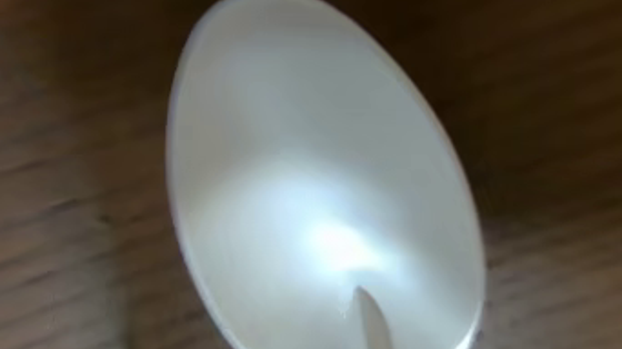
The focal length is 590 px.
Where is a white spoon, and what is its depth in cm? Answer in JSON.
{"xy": [321, 202], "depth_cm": 8.1}
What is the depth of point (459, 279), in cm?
8.4
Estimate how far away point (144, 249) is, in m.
0.087
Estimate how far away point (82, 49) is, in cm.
7.5
